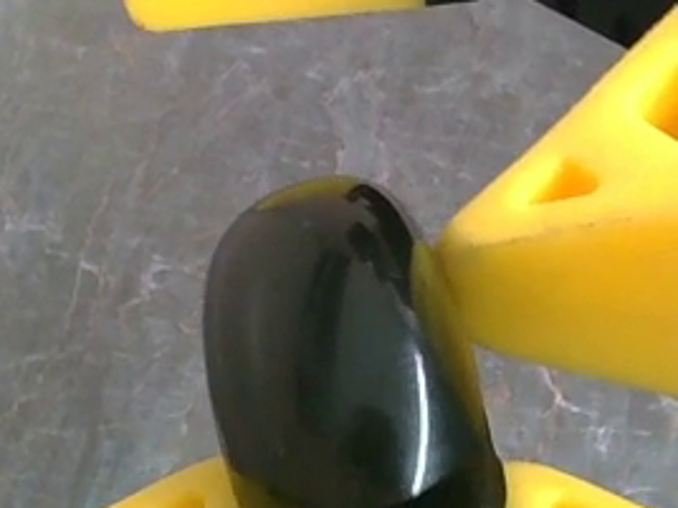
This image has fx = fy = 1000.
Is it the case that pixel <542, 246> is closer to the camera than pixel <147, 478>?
yes
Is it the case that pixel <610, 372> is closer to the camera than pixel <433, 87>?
yes
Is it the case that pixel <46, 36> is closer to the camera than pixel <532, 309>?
no
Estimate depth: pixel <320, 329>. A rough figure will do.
about 73 millimetres
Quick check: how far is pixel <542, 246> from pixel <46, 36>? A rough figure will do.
about 540 millimetres
